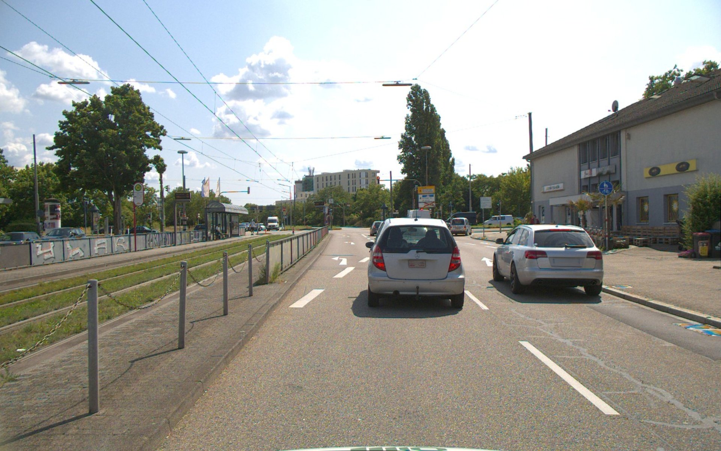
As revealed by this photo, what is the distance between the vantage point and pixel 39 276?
710 inches

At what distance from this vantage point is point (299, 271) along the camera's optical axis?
56.8ft

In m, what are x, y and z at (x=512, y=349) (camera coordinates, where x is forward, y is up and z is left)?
(7.32, -1.47, -1.76)

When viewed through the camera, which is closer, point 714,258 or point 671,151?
point 714,258

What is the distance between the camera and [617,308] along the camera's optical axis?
1085cm

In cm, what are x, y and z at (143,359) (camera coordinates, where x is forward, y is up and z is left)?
(630, -136, 232)

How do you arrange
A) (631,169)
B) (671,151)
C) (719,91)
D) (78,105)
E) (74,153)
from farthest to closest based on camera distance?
(78,105)
(74,153)
(631,169)
(671,151)
(719,91)

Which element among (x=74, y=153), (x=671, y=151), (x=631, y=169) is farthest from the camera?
(x=74, y=153)

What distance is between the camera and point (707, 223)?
21823mm

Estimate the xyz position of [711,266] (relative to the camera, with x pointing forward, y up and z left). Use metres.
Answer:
(17.51, -1.23, -9.96)

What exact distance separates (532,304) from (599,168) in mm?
31791

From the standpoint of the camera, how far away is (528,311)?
10633mm

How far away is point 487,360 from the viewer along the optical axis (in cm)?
673

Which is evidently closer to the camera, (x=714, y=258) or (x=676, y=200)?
(x=714, y=258)

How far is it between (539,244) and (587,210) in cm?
2802

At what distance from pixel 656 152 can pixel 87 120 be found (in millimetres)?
44514

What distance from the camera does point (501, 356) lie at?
6882mm

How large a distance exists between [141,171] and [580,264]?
50.9 m

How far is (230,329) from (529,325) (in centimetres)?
441

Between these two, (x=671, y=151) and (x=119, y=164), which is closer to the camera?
(x=671, y=151)

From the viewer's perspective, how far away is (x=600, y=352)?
23.6ft

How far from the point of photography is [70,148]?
51658 mm

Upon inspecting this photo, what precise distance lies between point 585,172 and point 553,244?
32.8m
